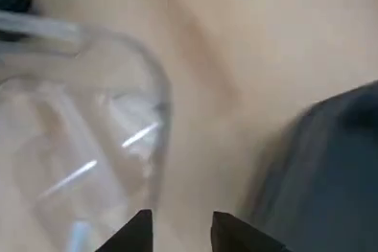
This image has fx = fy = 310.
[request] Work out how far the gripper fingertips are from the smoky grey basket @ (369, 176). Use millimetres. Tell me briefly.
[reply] Straight-line range from the fingertips to the smoky grey basket @ (369, 176): 172 millimetres.
